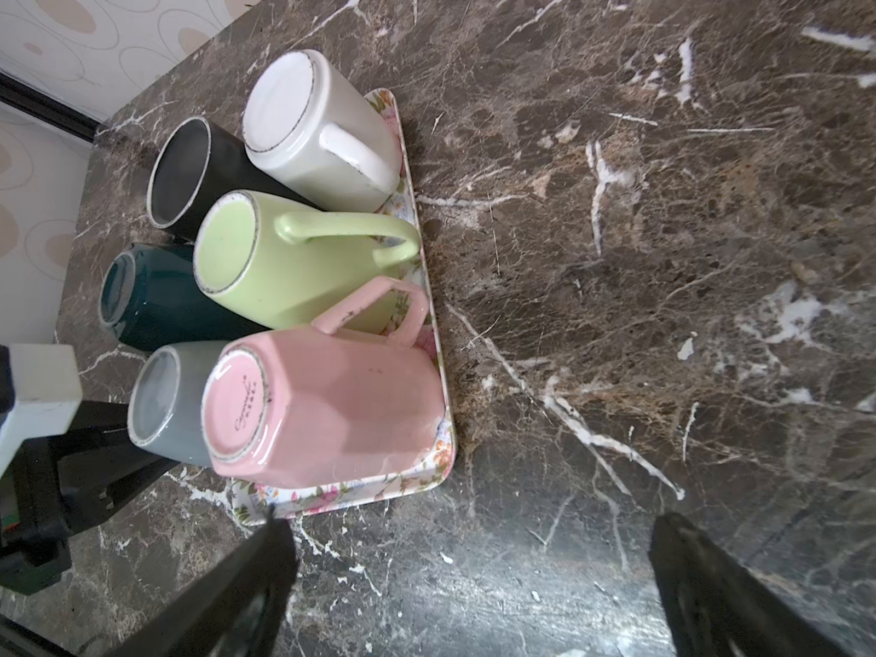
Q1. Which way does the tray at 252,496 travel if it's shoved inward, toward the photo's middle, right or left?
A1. right

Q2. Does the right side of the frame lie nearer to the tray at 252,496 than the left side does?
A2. no

